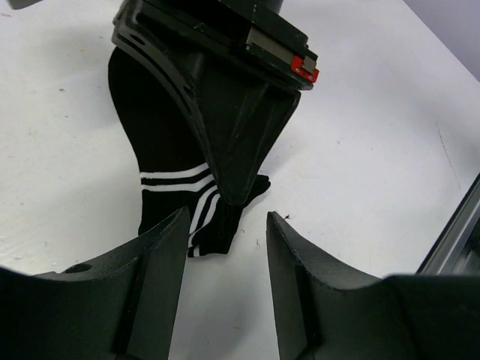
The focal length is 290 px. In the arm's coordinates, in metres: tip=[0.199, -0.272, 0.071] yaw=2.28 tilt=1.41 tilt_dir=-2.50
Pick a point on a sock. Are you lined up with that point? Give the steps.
Sock: at (177, 180)
Where the gripper would land if lowered vertically: (198, 246)
Offset right in the picture ≈ -0.019 m
Offset up in the picture ≈ 0.047 m
Picture right, in the arm's axes = (cos(yaw), sin(yaw)) = (cos(2.28), sin(2.28)) = (-0.651, 0.759)
Picture up, in the arm's axes = (-sin(yaw), cos(yaw)) = (-0.759, -0.651)
Move = offset right × picture right + offset up × picture up = -0.019 × (-0.651, 0.759) + 0.047 × (-0.759, -0.651) = (-0.023, -0.045) m
Target = tip + move = (0.199, -0.272) + (-0.023, -0.045) = (0.176, -0.317) m
Distance to move = √((-0.023)² + (-0.045)²) = 0.051 m
Lined up (within 0.02 m)? 0.051 ≥ 0.02, so no
